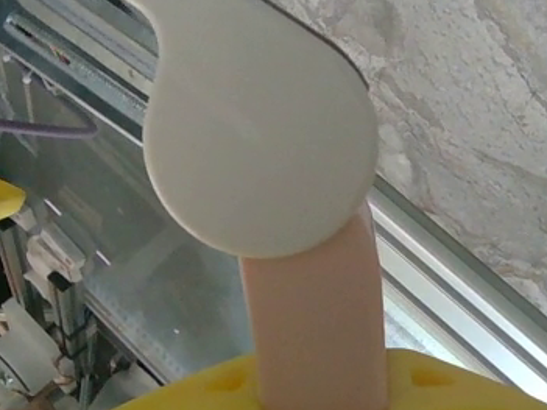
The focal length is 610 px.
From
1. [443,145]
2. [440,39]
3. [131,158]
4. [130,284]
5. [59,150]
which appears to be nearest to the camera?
[440,39]

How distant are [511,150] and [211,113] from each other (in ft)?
0.661

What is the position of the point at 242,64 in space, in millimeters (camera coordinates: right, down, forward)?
(-3, -15, 63)

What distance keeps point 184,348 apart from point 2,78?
1.108 feet

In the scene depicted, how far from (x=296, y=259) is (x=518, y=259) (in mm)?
231

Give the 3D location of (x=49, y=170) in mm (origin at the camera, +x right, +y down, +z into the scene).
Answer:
(-232, -37, 649)

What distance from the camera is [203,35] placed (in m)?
0.063

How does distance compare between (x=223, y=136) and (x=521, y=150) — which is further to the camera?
(x=521, y=150)

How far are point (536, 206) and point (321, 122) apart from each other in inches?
8.30

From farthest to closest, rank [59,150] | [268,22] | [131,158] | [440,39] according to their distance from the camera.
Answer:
[59,150], [131,158], [440,39], [268,22]

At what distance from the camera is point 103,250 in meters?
0.686

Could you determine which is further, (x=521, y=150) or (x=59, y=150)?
(x=59, y=150)

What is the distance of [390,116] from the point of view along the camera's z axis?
27.2cm

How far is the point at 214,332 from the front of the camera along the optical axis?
1.977ft

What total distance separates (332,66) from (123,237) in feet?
1.886

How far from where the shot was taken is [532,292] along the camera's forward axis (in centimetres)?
27.9

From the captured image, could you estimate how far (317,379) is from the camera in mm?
73

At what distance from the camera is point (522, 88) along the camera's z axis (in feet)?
0.712

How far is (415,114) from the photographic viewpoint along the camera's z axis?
26.1 centimetres

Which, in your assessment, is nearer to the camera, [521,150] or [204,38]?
[204,38]

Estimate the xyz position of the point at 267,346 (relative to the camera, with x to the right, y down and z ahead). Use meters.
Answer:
(-0.001, 0.016, 0.073)

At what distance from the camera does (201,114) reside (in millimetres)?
65
